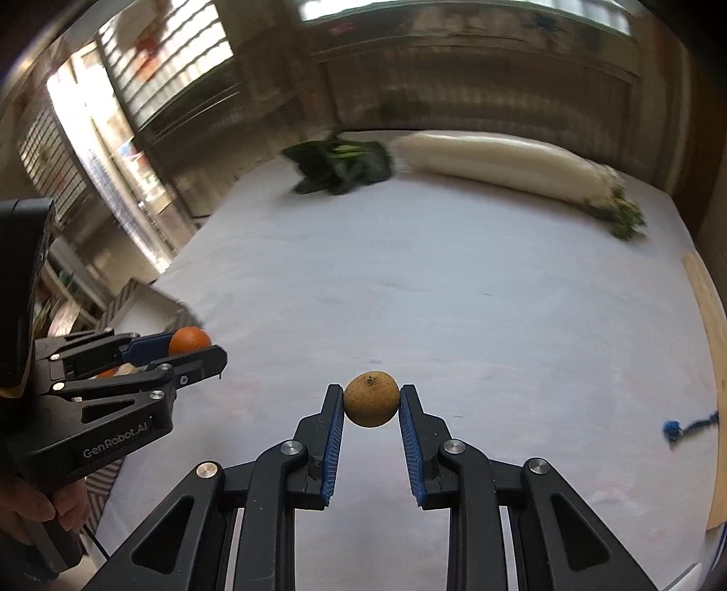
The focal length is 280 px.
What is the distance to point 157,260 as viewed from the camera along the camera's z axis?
155.2 cm

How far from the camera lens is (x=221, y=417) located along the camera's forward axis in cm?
20.1

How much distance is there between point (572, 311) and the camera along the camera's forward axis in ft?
0.605

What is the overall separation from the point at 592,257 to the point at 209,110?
0.910 meters

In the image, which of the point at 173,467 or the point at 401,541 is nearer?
the point at 401,541

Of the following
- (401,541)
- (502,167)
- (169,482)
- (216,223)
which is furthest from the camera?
(216,223)

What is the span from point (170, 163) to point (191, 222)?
332mm

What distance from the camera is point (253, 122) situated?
54.0 cm

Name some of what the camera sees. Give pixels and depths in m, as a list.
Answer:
- orange (189, 341): 0.147 m
- small brown round fruit (371, 399): 0.111 m

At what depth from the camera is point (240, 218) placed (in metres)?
0.394

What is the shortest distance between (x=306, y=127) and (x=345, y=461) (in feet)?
2.158

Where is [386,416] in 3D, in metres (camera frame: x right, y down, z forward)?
(0.009, 0.039, 0.113)

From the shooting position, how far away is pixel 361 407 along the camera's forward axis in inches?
4.36

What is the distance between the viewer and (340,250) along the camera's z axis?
28.3 centimetres

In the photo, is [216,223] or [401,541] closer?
[401,541]

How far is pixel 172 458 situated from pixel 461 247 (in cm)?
33.3

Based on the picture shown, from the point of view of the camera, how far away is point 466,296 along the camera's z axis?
0.217m

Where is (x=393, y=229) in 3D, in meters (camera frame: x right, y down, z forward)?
(0.029, -0.099, 0.286)
